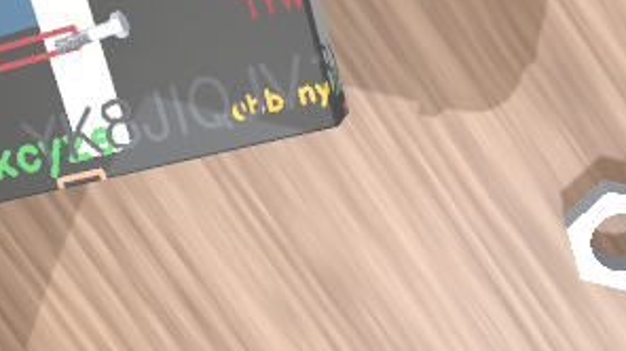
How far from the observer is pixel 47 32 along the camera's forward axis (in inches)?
10.27

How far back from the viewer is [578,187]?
268 millimetres

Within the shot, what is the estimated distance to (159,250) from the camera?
0.296 metres

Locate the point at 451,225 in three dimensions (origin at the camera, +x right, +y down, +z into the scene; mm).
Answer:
(41, 15, 278)

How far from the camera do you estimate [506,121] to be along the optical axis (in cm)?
26.7

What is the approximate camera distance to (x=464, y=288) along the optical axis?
0.925ft

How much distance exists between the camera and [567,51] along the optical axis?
259 millimetres

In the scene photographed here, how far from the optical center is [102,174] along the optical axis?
10.60 inches

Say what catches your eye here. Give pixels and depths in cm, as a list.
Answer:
- box (102,104): 26.4 cm
- bolt (96,32): 25.3 cm

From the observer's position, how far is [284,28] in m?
0.249
